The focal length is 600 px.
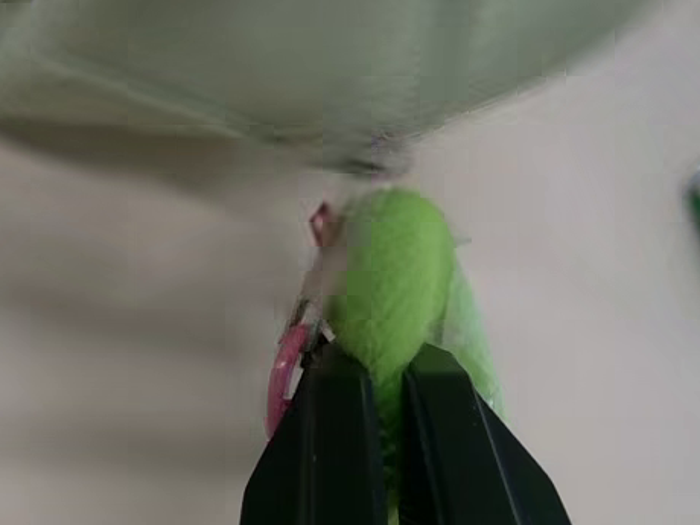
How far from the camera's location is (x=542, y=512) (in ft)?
0.209

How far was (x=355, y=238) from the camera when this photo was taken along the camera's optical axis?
9.1 centimetres

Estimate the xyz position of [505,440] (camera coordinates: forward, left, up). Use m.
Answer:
(0.070, -0.018, -0.021)

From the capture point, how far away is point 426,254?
9.2 cm

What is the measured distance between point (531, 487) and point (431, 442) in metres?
0.012

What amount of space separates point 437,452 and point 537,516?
12mm

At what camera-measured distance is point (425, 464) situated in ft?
0.218

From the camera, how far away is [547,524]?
63 mm

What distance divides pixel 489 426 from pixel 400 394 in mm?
13

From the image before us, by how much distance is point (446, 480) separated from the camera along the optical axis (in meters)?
0.064

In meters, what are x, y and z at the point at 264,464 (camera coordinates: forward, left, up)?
(0.067, 0.010, -0.023)

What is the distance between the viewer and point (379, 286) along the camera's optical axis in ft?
0.283

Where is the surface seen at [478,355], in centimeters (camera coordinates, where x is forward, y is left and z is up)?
(10.4, -2.2, -1.6)

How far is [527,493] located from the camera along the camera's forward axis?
2.57 inches

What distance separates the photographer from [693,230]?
428mm
